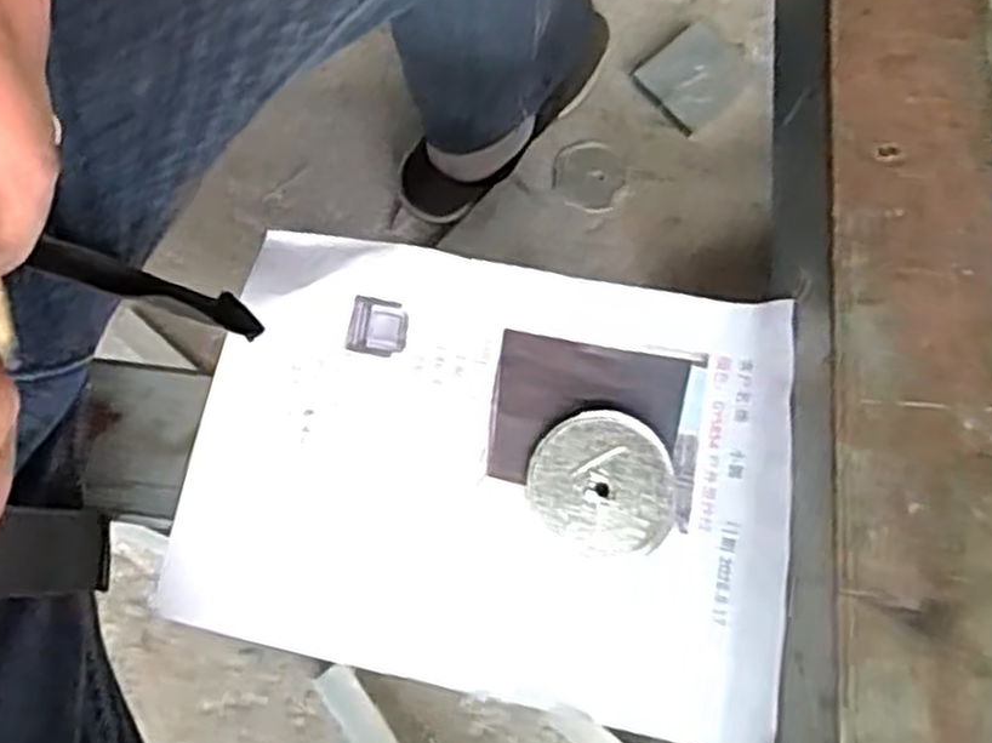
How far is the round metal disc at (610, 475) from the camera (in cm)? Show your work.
Edge pixels: (524, 485), (677, 485)
Physical size ~ 7.5 cm
Apparent size = 677 - 524 = 153 px
Focal length ~ 920 px
Distance = focal length * physical size / apparent size = 920 * 7.5 / 153 = 45.1 cm
